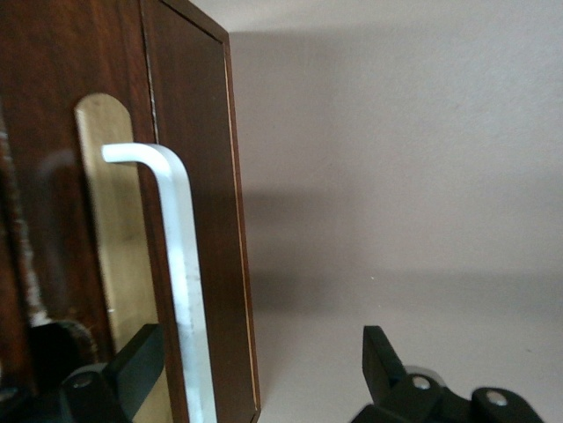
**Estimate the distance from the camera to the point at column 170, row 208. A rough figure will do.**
About 14 cm

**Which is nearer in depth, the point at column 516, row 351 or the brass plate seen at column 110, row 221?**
The brass plate seen at column 110, row 221

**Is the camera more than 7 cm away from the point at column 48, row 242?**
Yes

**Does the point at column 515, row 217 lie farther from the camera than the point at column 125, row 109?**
Yes

